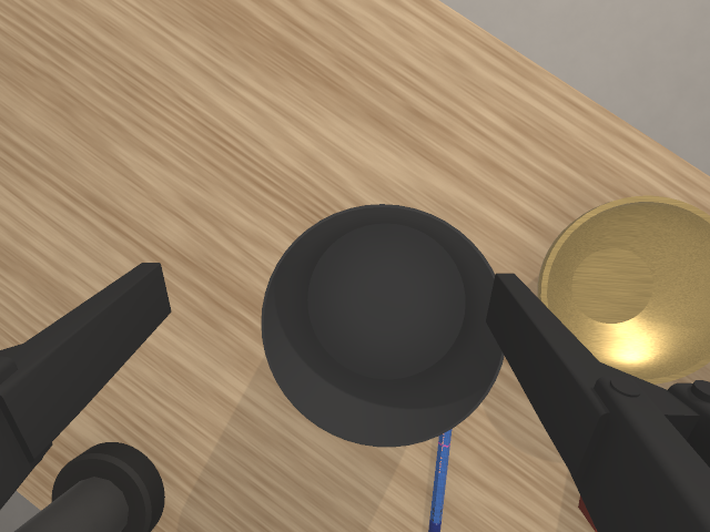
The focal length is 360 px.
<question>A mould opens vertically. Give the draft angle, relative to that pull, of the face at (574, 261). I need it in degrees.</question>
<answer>65</answer>
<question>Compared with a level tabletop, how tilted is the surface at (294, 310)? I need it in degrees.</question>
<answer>87</answer>
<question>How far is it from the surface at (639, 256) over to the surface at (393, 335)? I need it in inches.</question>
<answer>7</answer>
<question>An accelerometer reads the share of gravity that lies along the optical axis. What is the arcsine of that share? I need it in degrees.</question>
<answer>83</answer>
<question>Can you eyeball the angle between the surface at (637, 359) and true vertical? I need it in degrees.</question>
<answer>44</answer>
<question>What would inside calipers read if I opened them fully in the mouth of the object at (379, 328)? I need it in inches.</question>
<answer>5</answer>
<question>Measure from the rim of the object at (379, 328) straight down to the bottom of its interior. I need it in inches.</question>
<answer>3</answer>
